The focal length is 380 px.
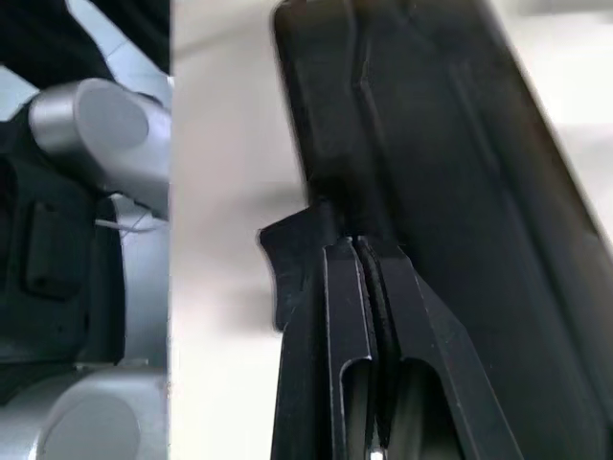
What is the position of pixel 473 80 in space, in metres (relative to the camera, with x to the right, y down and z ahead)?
(0.061, -0.053, 0.132)

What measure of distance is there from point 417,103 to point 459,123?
0.016 m

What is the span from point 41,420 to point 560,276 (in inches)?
10.37

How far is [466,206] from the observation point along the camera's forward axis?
11.5cm

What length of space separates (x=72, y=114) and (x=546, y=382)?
32.2cm

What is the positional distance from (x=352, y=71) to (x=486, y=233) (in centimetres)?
7.7

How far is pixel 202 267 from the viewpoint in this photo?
176mm

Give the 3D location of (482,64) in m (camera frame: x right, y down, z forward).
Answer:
(0.065, -0.059, 0.134)

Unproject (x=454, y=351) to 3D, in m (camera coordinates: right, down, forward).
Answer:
(0.025, 0.020, 0.061)

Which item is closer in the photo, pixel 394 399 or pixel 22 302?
pixel 394 399

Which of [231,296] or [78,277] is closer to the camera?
[231,296]

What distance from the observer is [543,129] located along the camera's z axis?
128mm

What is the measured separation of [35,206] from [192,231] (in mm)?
150

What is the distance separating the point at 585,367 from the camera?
0.092 meters

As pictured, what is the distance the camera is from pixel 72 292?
26.3 centimetres

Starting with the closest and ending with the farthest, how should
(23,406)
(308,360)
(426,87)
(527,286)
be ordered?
(308,360) < (527,286) < (426,87) < (23,406)

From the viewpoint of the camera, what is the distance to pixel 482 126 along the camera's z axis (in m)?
0.125

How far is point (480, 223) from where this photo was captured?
11.3 centimetres

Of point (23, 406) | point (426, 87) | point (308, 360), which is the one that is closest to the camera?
point (308, 360)

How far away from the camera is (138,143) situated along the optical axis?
0.324 meters

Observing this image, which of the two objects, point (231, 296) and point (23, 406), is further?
point (23, 406)

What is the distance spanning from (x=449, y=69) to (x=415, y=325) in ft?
0.356

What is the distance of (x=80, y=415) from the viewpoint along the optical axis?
231 mm
